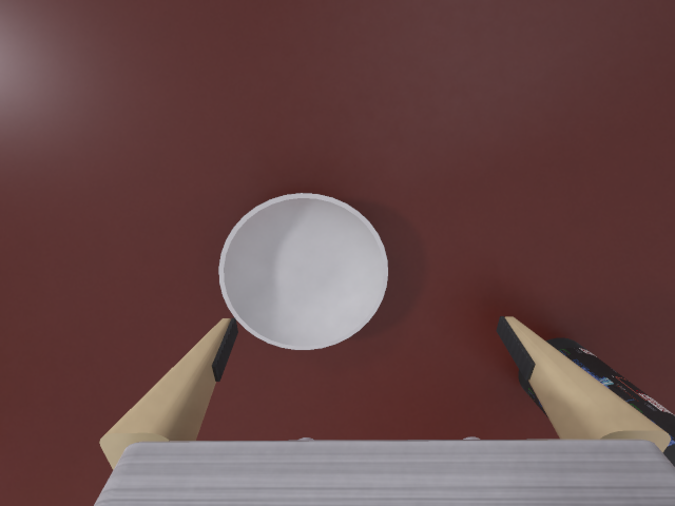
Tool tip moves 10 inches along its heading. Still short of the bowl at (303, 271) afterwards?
no
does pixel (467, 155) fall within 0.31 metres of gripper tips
yes
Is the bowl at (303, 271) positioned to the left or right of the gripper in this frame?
left
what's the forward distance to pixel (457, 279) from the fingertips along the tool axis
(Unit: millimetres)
134 millimetres
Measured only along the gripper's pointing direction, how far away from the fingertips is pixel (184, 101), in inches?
5.5 inches
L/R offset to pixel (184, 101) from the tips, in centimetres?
left: 10.7 centimetres
